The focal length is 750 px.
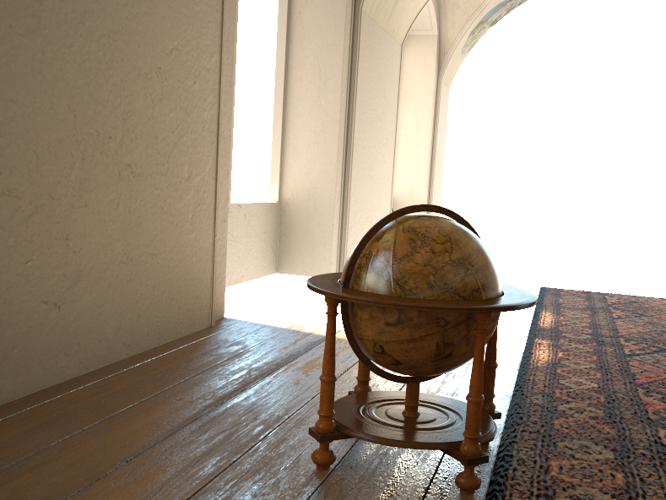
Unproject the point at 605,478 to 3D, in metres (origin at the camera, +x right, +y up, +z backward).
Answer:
(1.48, -1.24, -4.00)

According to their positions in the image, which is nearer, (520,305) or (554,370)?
(520,305)

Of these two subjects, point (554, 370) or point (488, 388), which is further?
point (554, 370)

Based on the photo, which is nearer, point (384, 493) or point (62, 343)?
point (384, 493)

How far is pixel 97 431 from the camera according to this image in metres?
4.38

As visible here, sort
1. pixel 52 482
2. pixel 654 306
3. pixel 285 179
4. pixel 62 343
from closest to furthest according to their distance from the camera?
pixel 52 482, pixel 62 343, pixel 654 306, pixel 285 179

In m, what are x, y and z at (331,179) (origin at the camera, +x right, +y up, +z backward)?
(-0.02, 1.09, -11.61)

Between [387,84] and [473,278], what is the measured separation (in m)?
10.5

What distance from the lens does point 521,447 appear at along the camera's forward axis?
443 cm

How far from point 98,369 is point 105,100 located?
2.02m

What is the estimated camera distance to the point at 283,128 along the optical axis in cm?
1176

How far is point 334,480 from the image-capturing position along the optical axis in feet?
12.6

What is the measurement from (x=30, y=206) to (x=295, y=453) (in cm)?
236

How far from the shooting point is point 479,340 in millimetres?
3707

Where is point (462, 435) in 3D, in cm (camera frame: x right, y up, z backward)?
(69, -99, -394)

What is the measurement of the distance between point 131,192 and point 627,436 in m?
4.07

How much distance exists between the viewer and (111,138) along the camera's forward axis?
5699 mm

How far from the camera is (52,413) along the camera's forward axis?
15.3 feet

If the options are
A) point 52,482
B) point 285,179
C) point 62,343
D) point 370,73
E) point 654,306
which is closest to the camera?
point 52,482

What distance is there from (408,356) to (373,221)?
9.89 m

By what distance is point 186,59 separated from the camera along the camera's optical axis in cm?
670

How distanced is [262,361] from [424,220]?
2.73m

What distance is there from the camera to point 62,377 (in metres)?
5.34
